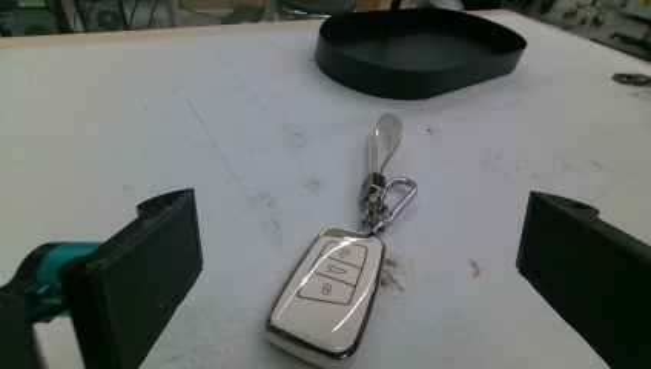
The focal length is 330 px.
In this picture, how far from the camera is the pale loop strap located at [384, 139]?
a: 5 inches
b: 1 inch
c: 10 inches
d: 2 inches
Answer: c
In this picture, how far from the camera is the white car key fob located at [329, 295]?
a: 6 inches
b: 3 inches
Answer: a
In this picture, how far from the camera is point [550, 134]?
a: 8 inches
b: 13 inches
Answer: b
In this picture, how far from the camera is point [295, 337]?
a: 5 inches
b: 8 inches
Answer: a
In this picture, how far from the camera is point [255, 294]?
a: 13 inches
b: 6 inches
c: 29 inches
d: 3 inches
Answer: b
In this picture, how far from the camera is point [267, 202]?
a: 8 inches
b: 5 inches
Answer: a
